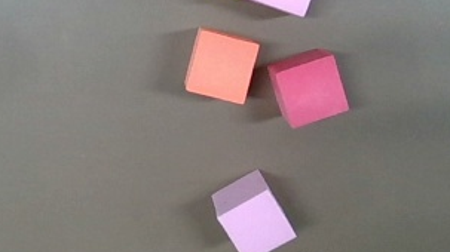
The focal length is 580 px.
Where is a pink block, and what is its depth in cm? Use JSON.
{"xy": [251, 215], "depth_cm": 58.7}
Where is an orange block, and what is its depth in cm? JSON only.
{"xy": [225, 58], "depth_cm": 57.1}
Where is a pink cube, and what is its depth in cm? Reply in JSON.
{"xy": [308, 82], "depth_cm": 57.1}
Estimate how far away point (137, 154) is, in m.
0.648
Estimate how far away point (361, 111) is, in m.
0.637
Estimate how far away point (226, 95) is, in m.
0.576
